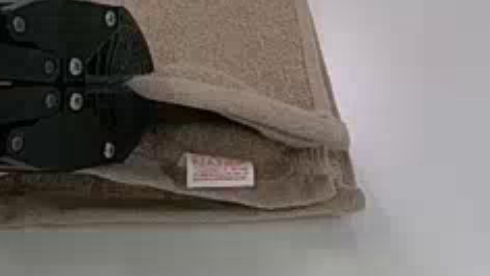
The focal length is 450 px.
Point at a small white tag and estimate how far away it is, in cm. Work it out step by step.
Pixel: (212, 171)
Edges: (187, 171), (252, 171)
Size in pixels = 252 - 187 = 65 px
Physical size ≈ 2.9 cm
Depth = focal length * physical size / size in pixels = 450 * 2.9 / 65 = 20.1 cm
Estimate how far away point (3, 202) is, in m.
0.176
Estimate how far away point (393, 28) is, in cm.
34.7
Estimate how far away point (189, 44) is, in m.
0.263
